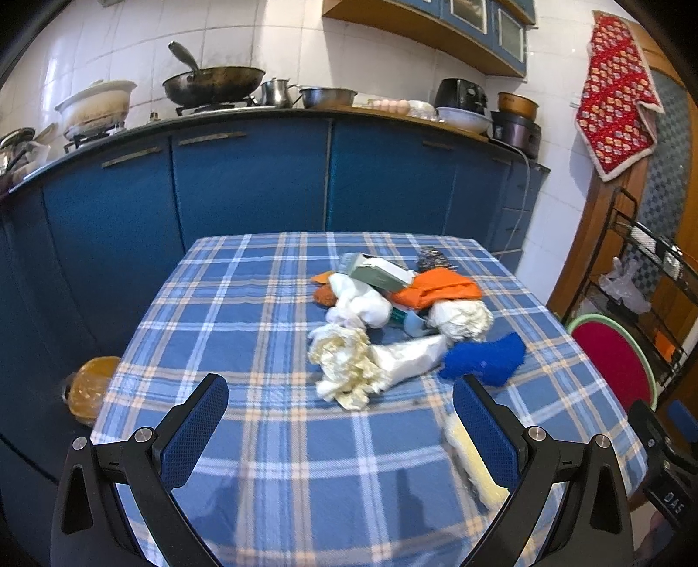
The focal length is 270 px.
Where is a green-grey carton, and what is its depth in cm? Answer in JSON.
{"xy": [380, 271], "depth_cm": 25.2}
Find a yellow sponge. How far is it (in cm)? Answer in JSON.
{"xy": [473, 462], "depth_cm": 14.5}
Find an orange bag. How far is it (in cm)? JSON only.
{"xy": [436, 290], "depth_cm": 26.1}
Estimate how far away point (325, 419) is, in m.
0.194
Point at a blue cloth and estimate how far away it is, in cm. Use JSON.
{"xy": [484, 358], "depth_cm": 20.8}
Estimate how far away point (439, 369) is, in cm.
24.0
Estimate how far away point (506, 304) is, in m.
0.333
